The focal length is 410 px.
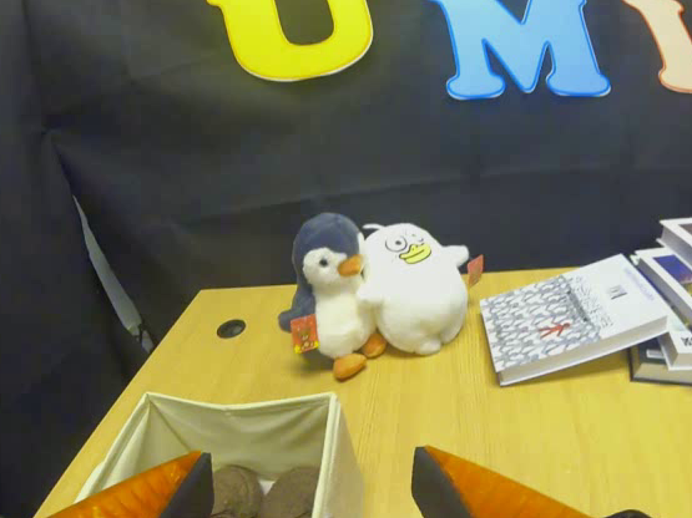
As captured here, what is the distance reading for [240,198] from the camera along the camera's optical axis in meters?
0.864

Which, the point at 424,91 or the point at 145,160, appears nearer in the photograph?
the point at 424,91

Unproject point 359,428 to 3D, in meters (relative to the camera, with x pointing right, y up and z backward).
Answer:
(0.020, -0.241, -0.468)

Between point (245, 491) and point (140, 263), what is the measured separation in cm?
80.6

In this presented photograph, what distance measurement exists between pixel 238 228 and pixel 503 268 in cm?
59.6

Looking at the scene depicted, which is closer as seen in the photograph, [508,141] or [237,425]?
[237,425]

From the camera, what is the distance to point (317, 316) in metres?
0.541

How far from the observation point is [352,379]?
1.804 ft

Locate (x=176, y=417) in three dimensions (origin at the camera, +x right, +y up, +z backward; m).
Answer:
(-0.159, -0.170, -0.335)

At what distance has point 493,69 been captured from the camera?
26.72 inches

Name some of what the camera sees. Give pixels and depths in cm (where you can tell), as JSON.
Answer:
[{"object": "table", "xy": [625, 458], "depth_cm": 33.1}, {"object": "plush penguin", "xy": [326, 296], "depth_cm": 54.0}, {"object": "open fabric storage box", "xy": [341, 496]}]

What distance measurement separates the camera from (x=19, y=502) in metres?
0.528

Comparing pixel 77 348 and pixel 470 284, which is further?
pixel 77 348

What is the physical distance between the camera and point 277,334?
68.1 cm

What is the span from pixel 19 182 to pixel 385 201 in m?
0.828

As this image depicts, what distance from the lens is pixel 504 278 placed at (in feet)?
2.345

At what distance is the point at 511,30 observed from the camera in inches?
24.85

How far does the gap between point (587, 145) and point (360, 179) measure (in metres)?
0.489
